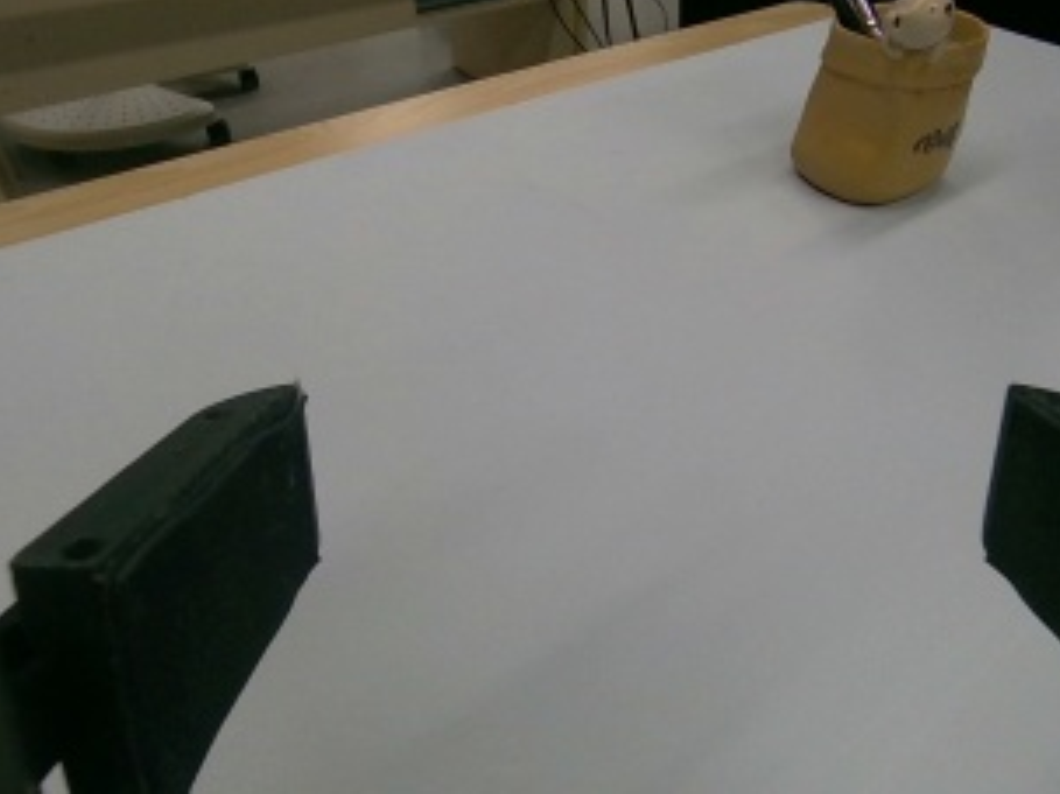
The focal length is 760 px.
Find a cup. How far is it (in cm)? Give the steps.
Location: (886, 99)
Opposite edges: (815, 76), (961, 125)
Size in pixels = √((961 − 815)² + (125 − 76)²) = 154 px
True size ≈ 7.5 cm
Depth = focal length × true size ÷ size in pixels = 760 × 7.5 ÷ 154 = 37.0 cm
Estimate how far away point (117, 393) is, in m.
0.28
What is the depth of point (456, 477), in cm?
25.1
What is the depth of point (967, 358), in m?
0.30
